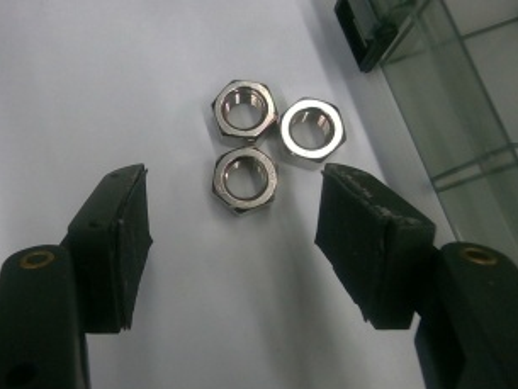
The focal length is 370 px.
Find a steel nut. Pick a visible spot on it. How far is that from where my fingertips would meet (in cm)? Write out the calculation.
Where the fingertips would meet: at (237, 225), depth ≈ 11.2 cm
Steel nut: at (315, 112), depth ≈ 12.5 cm
Ahead = object depth - fingertip depth = 12.5 - 11.2 = 1.3 cm
Right of the fingertips ≈ 2.7 cm
Down from the fingertips ≈ -3.7 cm
Straight-line distance = √(ahead² + right² + down²) = √(1.3² + 2.7² + (-3.7)²) = 4.8 cm
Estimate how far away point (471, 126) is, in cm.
9.4
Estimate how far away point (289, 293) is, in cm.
12.6
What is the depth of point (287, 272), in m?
0.13
